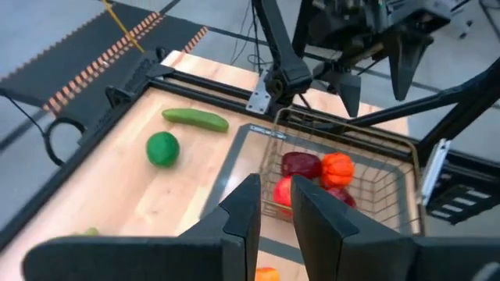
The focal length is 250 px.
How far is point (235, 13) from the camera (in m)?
2.728
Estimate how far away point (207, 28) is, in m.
2.480
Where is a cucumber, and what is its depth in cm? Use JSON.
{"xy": [190, 116], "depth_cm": 61.3}
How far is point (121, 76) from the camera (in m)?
1.902
